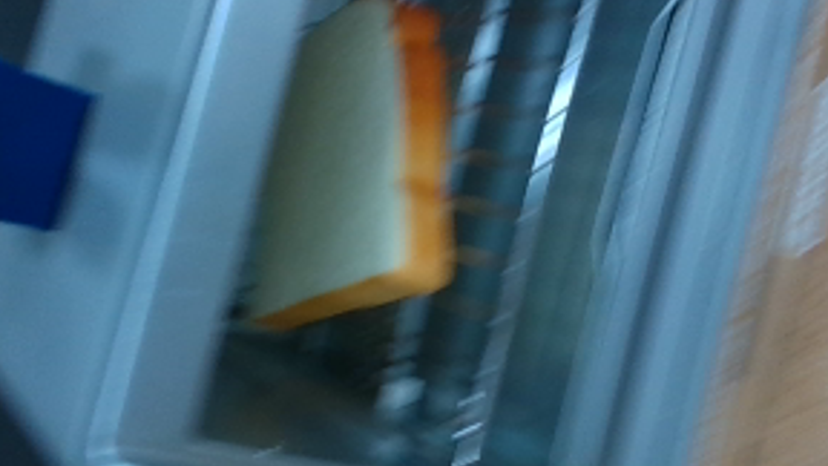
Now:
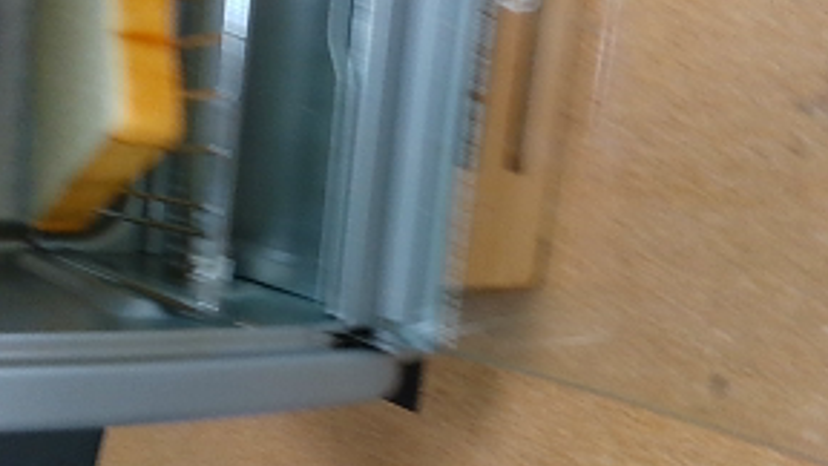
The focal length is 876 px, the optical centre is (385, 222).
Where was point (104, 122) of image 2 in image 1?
[377, 264]
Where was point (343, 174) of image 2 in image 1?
[590, 352]
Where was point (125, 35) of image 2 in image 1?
[408, 186]
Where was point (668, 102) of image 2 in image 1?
out of view
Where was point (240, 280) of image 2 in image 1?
[423, 416]
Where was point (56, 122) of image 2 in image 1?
[300, 242]
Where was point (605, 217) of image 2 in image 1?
[823, 435]
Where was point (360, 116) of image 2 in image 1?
[617, 301]
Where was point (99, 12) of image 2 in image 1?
[380, 158]
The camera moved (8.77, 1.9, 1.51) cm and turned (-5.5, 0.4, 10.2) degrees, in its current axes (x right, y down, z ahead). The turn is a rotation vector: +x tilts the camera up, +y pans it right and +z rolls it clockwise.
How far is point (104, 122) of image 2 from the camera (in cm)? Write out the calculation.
In image 1: (377, 264)
Lens distortion: small
Without the rotation = (377, 264) rotated by (5.5, -0.4, -10.2) degrees = (371, 182)
Shift in x = 371 - 104 = 267 px
Pixels from centre = 371 - 385 = -14 px
Depth = (focal length · move right - pixels from centre · move ahead) / shift = (876 · 8.77 - (-14) · 1.51) / 267 = (7682.52 - (-21.14)) / 267 = 7703.66 / 267 = 28.9 cm
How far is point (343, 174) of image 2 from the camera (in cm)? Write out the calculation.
In image 1: (590, 352)
Lens distortion: small
Without the rotation = (590, 352) rotated by (5.5, -0.4, -10.2) degrees = (594, 230)
Shift in x = 594 - 343 = 251 px
Pixels from centre = 594 - 385 = 209 px
Depth = (focal length · move right - pixels from centre · move ahead) / shift = (876 · 8.77 - 209 · 1.51) / 251 = (7682.52 - 315.59) / 251 = 7366.93 / 251 = 29.4 cm
